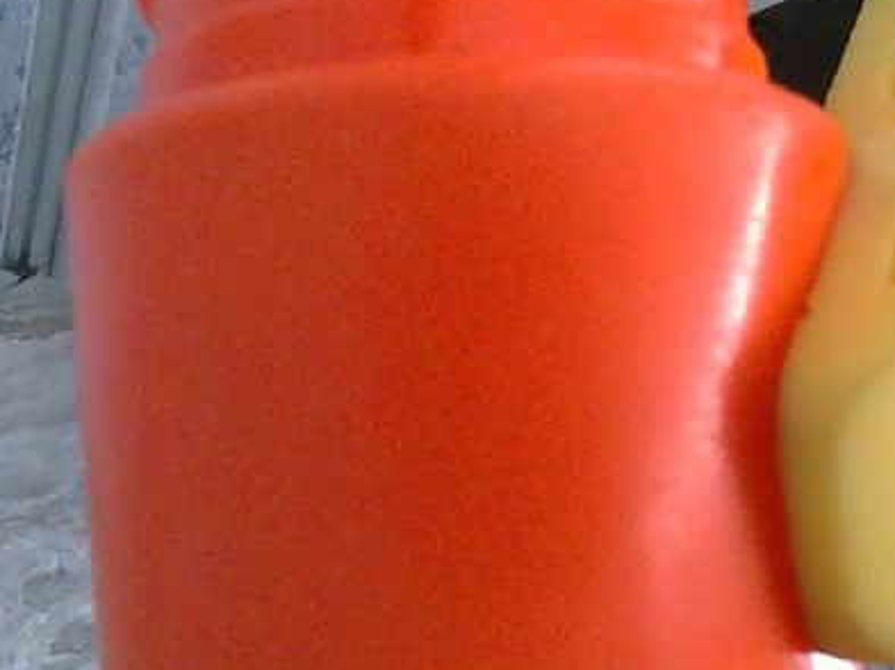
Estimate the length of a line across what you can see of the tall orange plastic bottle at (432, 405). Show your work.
Actual size ≈ 3.9 cm
Endpoints: (84, 419), (773, 393)
Apparent size = √((773 - 84)² + (419 - 393)²) = 689 px
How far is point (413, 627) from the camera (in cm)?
4.4
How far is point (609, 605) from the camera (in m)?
0.044
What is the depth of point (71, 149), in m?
0.677
